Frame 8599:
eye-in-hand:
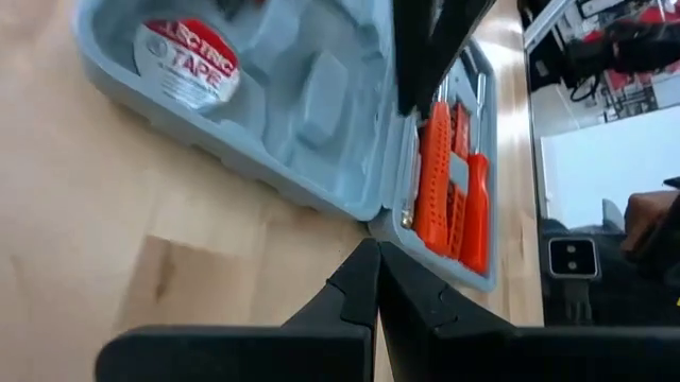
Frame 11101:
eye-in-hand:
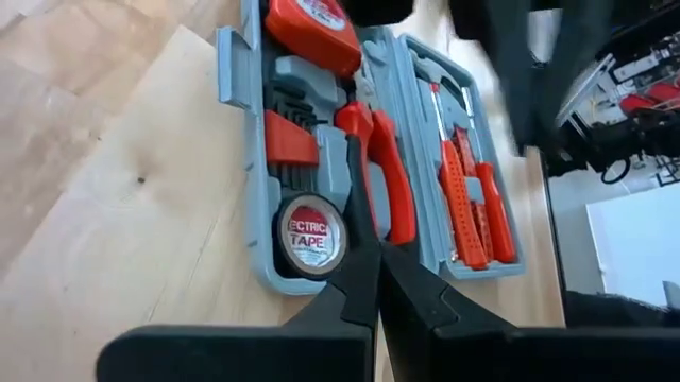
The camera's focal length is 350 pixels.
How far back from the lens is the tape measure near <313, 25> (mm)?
191

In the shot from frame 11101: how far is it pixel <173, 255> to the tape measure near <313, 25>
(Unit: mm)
140

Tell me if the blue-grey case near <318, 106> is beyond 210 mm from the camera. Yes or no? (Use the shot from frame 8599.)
no

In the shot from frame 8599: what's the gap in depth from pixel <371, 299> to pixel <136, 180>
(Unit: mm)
37

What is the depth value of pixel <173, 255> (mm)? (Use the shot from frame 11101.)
147

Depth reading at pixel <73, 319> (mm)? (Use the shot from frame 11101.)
120

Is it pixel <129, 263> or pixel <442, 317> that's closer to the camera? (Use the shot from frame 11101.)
pixel <442, 317>

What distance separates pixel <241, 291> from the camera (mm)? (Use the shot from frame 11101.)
161

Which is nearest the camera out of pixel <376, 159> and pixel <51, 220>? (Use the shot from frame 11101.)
pixel <51, 220>

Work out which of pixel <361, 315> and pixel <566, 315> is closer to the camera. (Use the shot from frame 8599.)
pixel <361, 315>

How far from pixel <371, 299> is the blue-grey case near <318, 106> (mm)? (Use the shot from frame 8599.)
100

